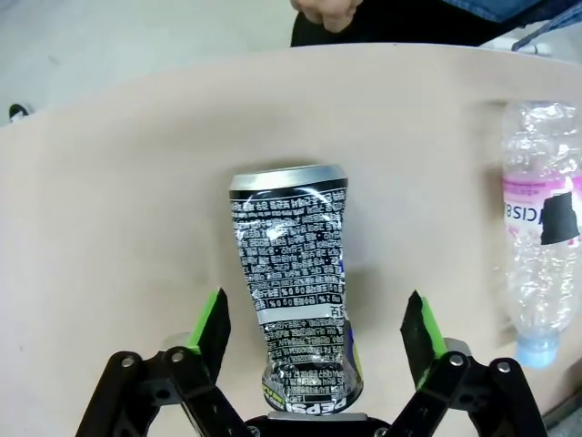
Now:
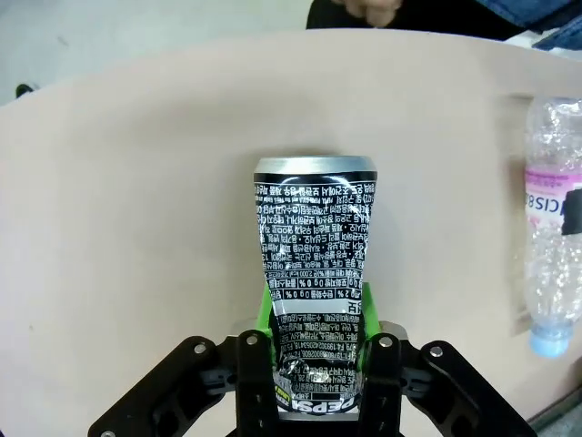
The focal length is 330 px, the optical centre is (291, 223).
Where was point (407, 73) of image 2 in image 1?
[372, 86]
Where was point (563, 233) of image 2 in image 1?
[542, 242]
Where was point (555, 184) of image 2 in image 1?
[532, 192]
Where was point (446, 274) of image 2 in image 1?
[421, 289]
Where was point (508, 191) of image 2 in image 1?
[485, 201]
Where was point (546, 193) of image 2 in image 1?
[523, 202]
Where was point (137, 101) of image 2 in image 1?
[108, 128]
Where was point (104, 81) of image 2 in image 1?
[77, 109]
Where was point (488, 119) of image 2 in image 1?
[461, 128]
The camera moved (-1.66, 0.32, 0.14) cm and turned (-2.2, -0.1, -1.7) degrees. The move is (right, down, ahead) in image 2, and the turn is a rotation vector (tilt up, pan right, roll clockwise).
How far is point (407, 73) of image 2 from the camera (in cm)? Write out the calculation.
Match in image 1: (372, 86)
Lens distortion: too large to triangulate
Depth ~ 15.5 cm
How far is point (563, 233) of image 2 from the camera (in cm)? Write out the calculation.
Match in image 1: (542, 242)
Lens distortion: too large to triangulate
Depth ~ 13.8 cm
